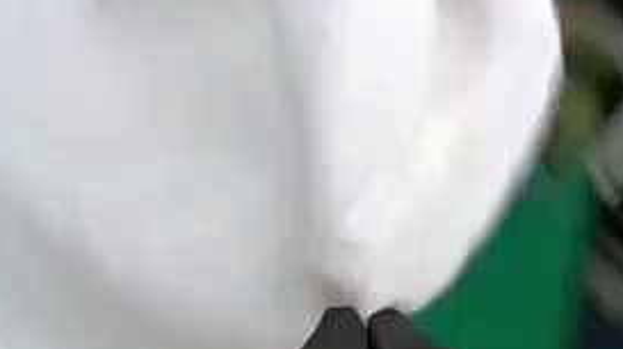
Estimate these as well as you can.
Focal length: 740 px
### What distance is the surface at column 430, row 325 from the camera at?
From where the picture was taken, the surface at column 430, row 325 is about 61.5 centimetres away.

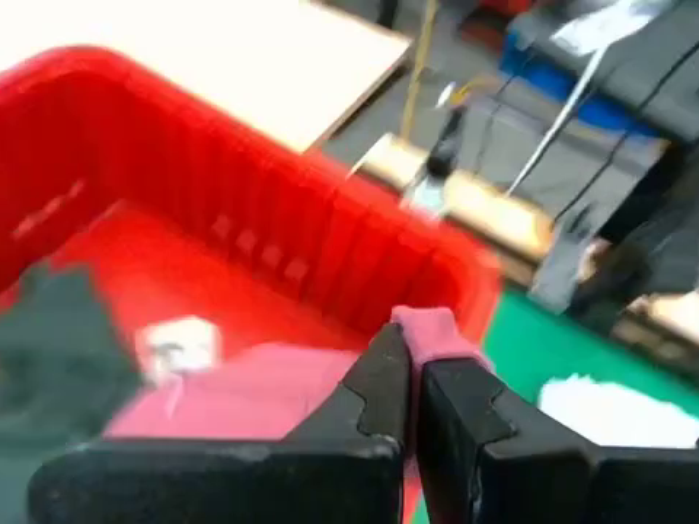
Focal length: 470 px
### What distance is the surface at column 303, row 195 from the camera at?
From where the picture was taken, the surface at column 303, row 195 is about 39.8 centimetres away.

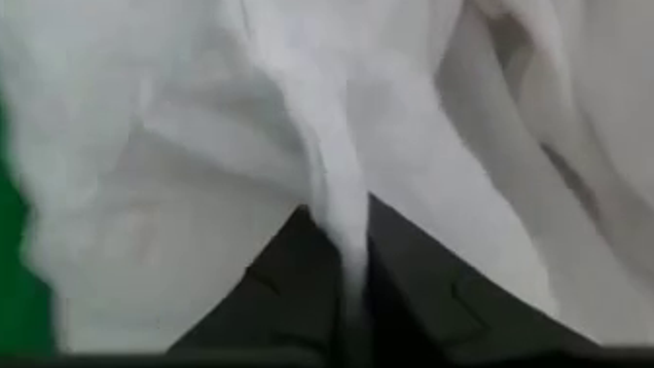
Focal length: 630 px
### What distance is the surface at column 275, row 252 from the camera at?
From where the picture was taken, the surface at column 275, row 252 is about 8.0 centimetres away.

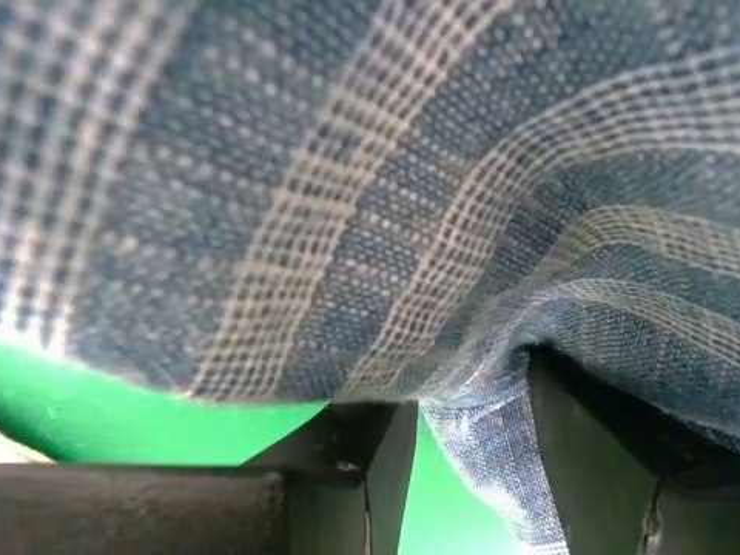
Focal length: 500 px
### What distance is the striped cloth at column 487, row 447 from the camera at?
From where the picture was taken, the striped cloth at column 487, row 447 is about 10.9 centimetres away.

